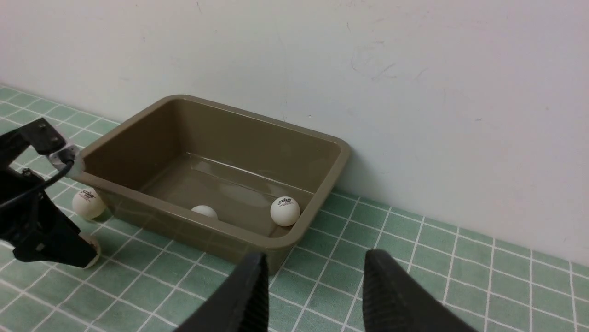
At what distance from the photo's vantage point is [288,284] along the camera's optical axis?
494 mm

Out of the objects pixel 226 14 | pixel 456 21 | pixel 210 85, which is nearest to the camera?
pixel 456 21

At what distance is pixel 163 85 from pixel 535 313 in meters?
0.608

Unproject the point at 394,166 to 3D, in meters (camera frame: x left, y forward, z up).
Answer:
(-0.126, 0.582, 0.010)

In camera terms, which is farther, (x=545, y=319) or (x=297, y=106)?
(x=297, y=106)

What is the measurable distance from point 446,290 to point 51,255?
0.439 metres

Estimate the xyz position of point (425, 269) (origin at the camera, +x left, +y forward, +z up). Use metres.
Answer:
(-0.153, 0.526, -0.121)

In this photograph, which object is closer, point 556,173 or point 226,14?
point 556,173

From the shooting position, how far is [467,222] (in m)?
0.586

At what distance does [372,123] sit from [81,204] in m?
0.393

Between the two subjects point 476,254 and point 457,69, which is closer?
point 457,69

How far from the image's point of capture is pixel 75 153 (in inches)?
16.47

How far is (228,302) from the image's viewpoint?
0.088m

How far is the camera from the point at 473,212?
0.574 metres

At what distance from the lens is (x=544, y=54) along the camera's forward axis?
0.433 m

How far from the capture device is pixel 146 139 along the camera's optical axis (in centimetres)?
61.1

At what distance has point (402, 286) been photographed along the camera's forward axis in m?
0.093

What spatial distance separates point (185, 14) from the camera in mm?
579

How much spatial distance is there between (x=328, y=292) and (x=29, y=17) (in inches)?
26.39

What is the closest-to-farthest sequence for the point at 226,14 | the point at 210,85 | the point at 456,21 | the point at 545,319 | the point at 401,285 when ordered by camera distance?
the point at 401,285
the point at 456,21
the point at 545,319
the point at 226,14
the point at 210,85

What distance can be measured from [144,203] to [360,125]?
0.291m

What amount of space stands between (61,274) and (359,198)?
39.9 cm

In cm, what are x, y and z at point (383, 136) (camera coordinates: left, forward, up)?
(-10.8, 56.1, 5.0)
